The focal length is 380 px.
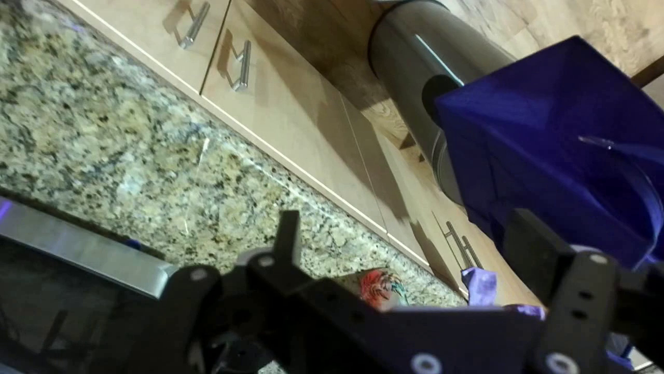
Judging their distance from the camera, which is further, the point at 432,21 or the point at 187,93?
the point at 432,21

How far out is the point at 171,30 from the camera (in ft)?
1.78

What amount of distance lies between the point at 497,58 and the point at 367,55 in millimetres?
595

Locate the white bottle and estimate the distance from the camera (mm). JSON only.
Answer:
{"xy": [381, 288], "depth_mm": 565}

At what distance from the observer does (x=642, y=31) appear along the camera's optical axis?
4.416 ft

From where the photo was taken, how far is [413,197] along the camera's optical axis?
1.09 m

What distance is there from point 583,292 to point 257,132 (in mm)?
489

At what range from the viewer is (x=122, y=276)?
0.47 metres

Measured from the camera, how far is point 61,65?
0.34m

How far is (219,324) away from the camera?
11.2cm

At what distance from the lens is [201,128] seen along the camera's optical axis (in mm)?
406

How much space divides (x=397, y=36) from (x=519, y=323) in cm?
105.3

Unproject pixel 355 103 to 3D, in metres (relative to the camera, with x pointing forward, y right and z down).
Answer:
(1.370, 0.075, -0.303)

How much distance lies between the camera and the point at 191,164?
42.9cm

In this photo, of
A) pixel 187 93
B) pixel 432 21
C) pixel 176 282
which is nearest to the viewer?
pixel 176 282

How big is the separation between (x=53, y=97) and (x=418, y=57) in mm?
733

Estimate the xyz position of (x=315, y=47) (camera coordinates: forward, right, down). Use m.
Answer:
(1.210, -0.062, -0.447)

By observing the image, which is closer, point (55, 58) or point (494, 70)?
point (55, 58)
